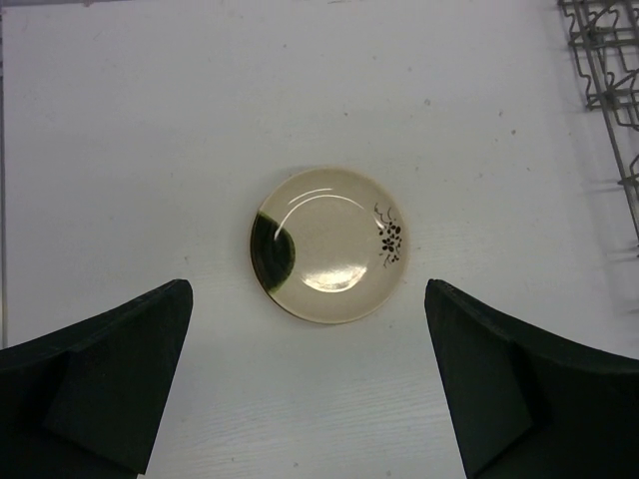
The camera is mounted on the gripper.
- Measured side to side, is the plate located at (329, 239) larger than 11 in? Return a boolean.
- false
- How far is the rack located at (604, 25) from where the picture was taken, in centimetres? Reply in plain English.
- Measured from the camera, the rack located at (604, 25) is 48.2 cm away.
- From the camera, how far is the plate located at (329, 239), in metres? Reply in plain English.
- The z-distance from the camera to the plate located at (329, 239) is 0.392 m.
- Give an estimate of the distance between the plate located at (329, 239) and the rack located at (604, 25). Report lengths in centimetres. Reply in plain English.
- The plate located at (329, 239) and the rack located at (604, 25) sit about 44.6 cm from each other.
